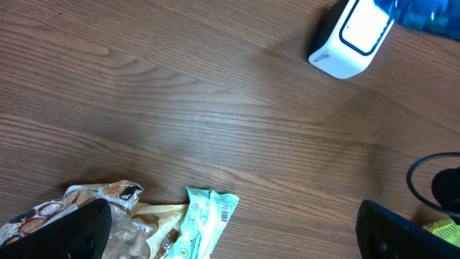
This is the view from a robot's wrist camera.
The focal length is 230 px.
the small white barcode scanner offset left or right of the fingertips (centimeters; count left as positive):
-19.5
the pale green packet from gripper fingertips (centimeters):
24.4
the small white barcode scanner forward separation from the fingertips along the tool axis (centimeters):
33.0
